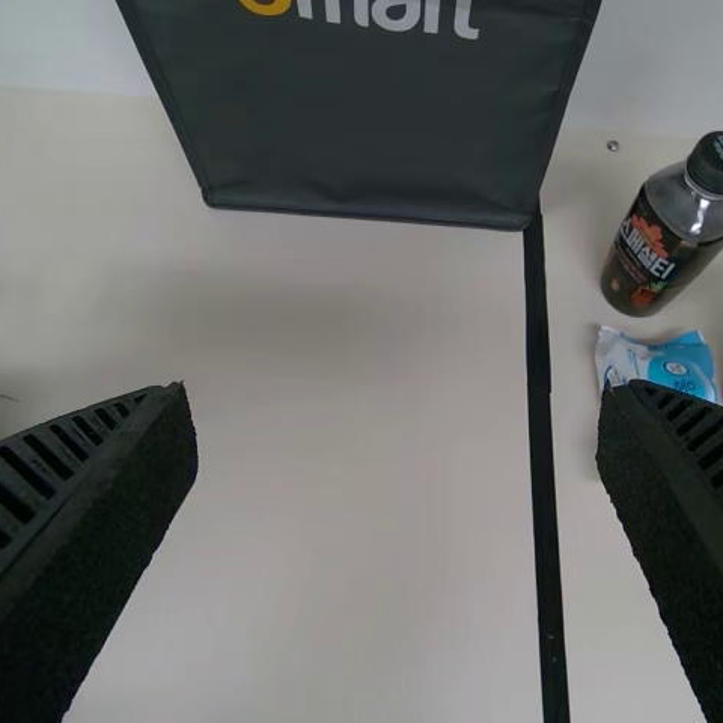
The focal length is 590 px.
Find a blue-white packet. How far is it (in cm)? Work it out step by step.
Pixel: (658, 362)
Edge pixels: (596, 362), (714, 367)
Size in pixels = sqrt((714 - 596)^2 + (367 - 362)^2) = 118 px
Physical size ≈ 8.7 cm
Depth = focal length * physical size / size in pixels = 590 * 8.7 / 118 = 43.5 cm
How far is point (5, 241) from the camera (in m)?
0.49
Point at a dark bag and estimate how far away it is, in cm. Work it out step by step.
Pixel: (365, 136)
Edge pixels: (167, 115), (562, 115)
Size in pixels = 562 - 167 = 395 px
Physical size ≈ 28.7 cm
Depth = focal length * physical size / size in pixels = 590 * 28.7 / 395 = 42.9 cm
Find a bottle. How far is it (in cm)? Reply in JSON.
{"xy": [671, 232], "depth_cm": 41.0}
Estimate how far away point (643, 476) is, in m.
0.09
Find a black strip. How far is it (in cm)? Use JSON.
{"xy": [539, 452], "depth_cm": 45.1}
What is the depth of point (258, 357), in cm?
46.4
